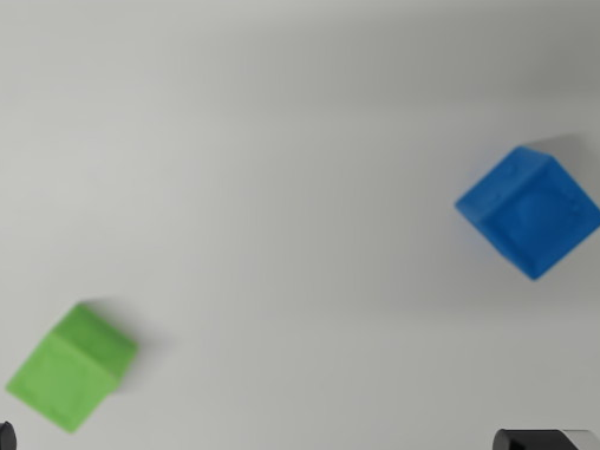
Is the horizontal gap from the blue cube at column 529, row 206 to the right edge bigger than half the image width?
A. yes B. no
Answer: B
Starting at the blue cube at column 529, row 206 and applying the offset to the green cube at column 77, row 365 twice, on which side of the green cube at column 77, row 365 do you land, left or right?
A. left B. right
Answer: A
